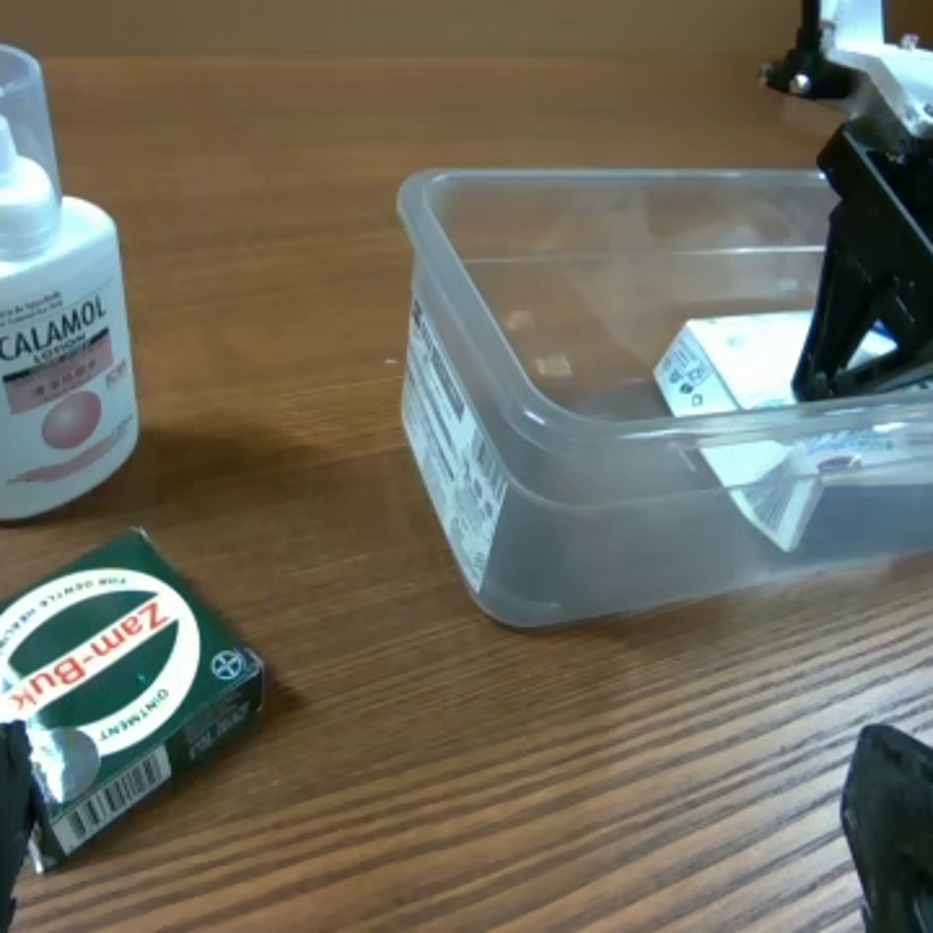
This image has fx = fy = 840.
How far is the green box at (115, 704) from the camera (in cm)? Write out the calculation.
True size ≈ 6.4 cm
Edge pixels: (44, 577), (159, 783)
Apparent size = √((159 - 44)² + (783 - 577)²) = 236 px
Depth = focal length · true size / apparent size = 840 · 6.4 / 236 = 22.8 cm
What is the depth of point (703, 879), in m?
0.227
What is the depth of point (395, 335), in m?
0.375
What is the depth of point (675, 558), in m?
0.264
